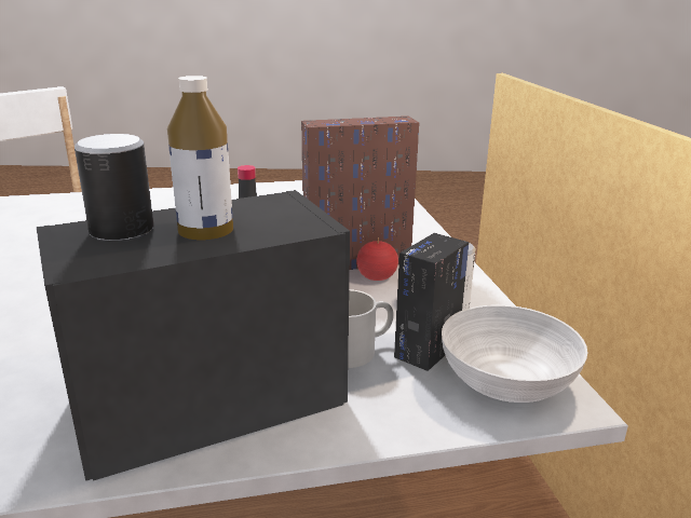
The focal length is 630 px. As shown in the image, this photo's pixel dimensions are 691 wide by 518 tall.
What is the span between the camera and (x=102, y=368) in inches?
26.90

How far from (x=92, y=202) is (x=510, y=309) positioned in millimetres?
617

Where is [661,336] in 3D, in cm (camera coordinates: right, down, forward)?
(59.4, 14.5, 118.9)

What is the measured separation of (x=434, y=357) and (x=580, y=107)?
29.91 inches

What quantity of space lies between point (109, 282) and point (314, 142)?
1.849 ft

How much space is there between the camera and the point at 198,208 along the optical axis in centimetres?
71.9

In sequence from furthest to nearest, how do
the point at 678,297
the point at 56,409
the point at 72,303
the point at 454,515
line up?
the point at 454,515, the point at 678,297, the point at 56,409, the point at 72,303

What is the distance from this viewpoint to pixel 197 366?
0.74 metres

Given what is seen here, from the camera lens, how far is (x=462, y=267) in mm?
941

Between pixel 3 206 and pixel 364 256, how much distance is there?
3.169ft

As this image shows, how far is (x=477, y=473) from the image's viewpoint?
170.5 cm

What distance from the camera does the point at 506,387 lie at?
811 mm

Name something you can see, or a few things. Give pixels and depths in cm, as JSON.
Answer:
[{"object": "box", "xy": [363, 176], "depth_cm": 117.9}, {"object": "bowl", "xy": [513, 352], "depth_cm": 96.6}, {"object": "can", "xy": [114, 187], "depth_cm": 69.7}, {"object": "bottle", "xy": [200, 164], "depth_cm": 69.9}]

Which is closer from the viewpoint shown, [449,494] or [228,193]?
[228,193]

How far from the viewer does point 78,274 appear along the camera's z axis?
2.130 ft

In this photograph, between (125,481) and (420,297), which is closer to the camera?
(125,481)

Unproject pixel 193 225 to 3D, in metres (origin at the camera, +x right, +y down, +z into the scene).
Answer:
(-0.175, -0.039, 0.728)

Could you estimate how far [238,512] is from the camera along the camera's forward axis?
157.4cm
